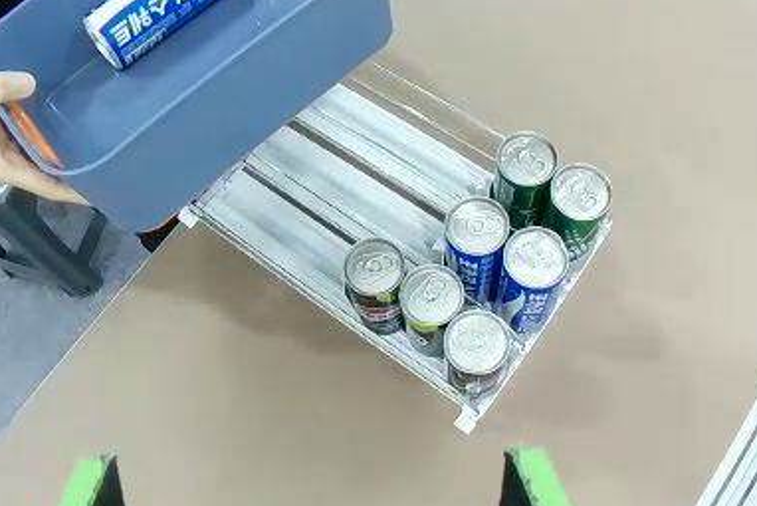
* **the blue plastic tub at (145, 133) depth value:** 415 mm
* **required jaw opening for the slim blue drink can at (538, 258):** 45 mm
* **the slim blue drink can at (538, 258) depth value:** 534 mm
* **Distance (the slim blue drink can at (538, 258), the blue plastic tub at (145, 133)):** 309 mm
